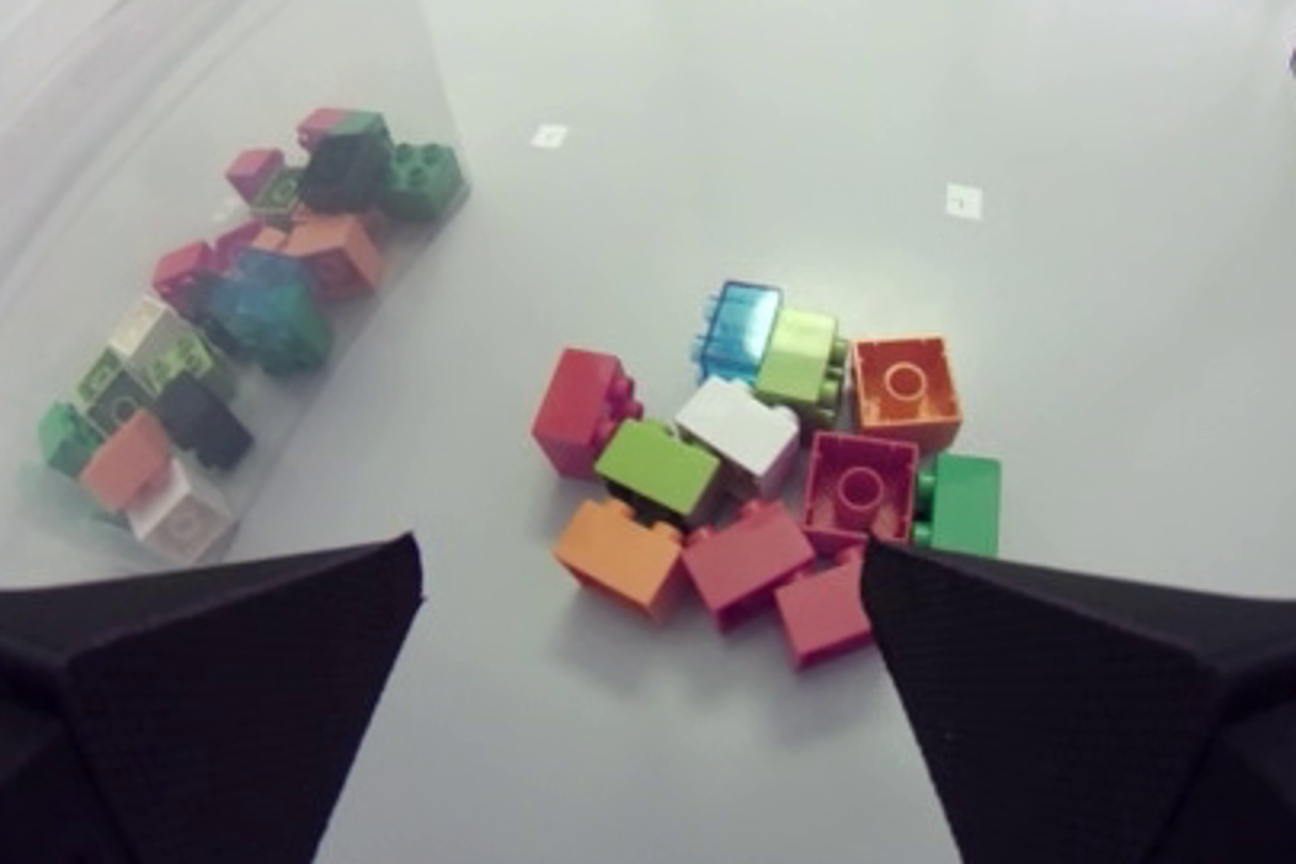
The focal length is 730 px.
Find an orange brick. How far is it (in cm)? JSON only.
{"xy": [616, 552], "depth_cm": 19.4}
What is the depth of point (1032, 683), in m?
0.061
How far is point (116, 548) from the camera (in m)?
0.199
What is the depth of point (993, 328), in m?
0.242
